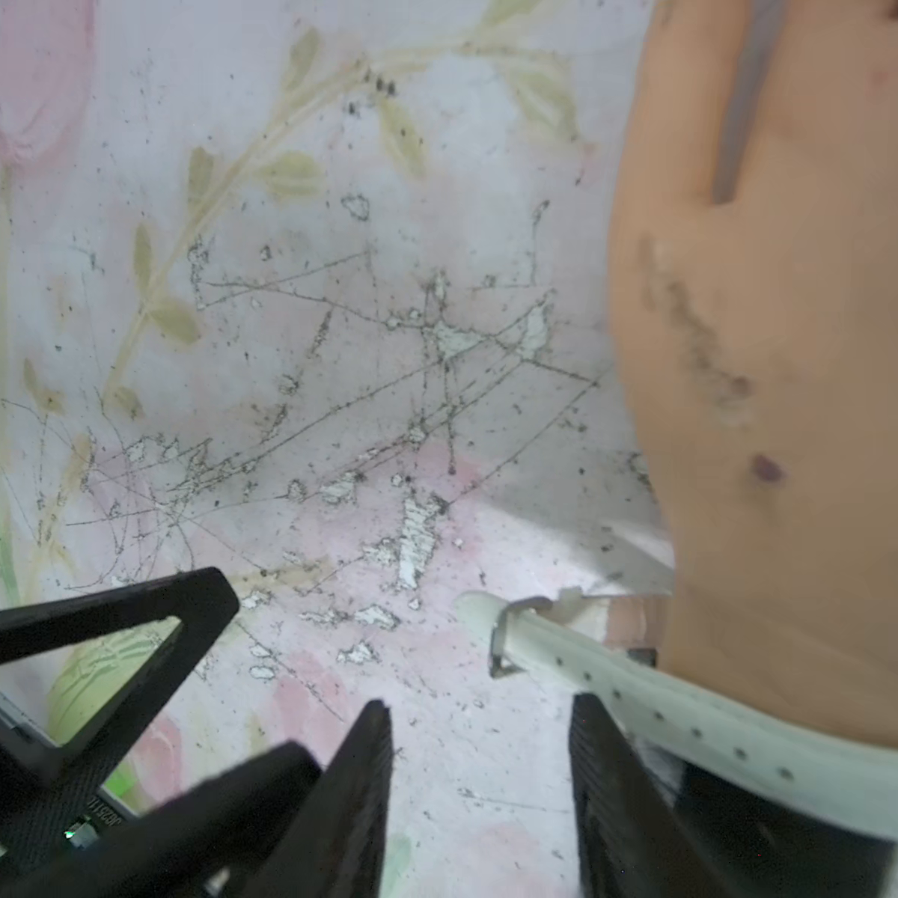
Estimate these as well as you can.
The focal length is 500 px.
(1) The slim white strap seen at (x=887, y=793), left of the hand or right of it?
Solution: right
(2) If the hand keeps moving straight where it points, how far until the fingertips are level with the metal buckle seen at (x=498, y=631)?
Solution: ~2.3 cm
